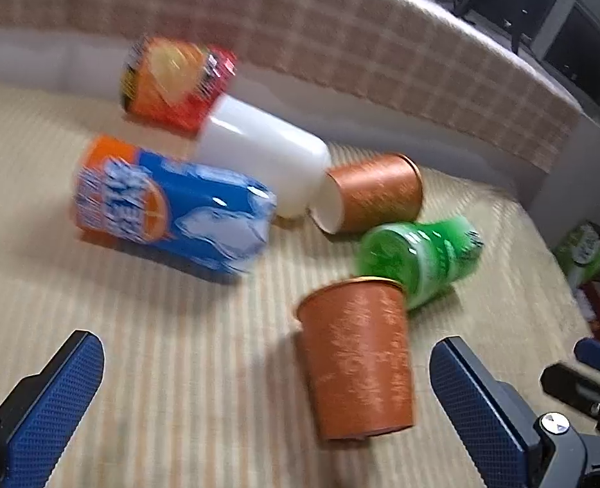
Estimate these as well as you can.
Q: From the camera's viewpoint, is point (185, 456) closer in than point (564, 323)? Answer in JSON.
A: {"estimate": true}
Q: Based on this photo, what's the distance between point (586, 92) and point (246, 23) (m)? Answer in JSON.
A: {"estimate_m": 1.850}
Q: Measure point (564, 323) to point (266, 139), straight line. Answer in m. Answer in JSON.
A: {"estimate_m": 0.417}
Q: From where this photo was taken, how far away is point (246, 23) (m)? Answer in JSON.
A: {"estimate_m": 0.347}
Q: Point (266, 139) nearer to the lens than point (586, 92)? Answer in JSON.
A: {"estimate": true}
Q: 0.5m: is point (428, 303) farther than that from the camera? Answer in JSON.
A: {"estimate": false}
